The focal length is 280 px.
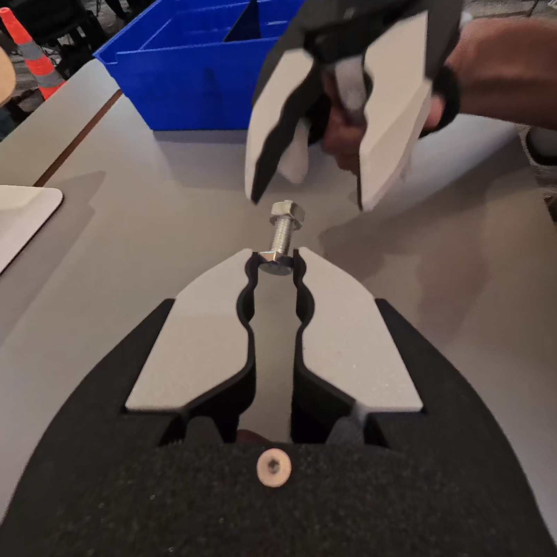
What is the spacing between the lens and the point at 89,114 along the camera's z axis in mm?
478

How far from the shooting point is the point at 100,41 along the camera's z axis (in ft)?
8.42

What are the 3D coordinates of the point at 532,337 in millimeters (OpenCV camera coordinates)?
(173, 40, 192)

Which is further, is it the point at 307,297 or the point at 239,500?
the point at 307,297

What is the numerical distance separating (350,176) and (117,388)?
0.959 feet

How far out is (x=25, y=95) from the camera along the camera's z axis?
2479 millimetres

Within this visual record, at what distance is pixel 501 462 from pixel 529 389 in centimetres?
17.2

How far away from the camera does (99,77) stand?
55.8cm

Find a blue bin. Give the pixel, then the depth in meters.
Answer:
(197, 89), 0.335 meters

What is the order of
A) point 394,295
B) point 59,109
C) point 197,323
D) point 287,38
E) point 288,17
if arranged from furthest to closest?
point 59,109 → point 288,17 → point 394,295 → point 287,38 → point 197,323

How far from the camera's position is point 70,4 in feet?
6.64

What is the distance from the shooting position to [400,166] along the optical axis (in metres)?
0.12

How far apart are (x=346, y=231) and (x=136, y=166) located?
0.976ft

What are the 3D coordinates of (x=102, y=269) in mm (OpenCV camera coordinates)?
(-180, -10, 288)

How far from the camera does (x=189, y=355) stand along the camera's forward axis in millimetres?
75

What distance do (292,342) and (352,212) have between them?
0.14 meters

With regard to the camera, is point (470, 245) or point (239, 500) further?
point (470, 245)

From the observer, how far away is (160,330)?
0.08m
